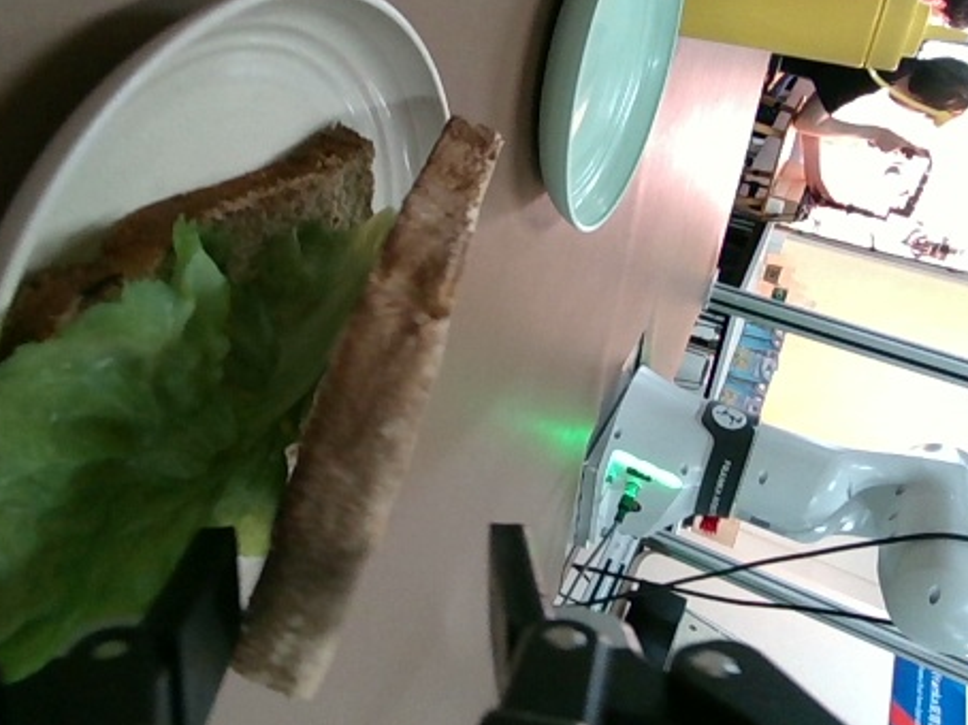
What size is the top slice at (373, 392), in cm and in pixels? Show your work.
Physical size ≈ 13.2 cm
Edges: (275, 690), (465, 119)
Size in pixels = √((465 - 275)² + (690 - 119)²) = 602 px
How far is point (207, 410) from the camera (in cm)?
17.5
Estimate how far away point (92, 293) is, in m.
0.180
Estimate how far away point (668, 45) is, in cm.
55.7
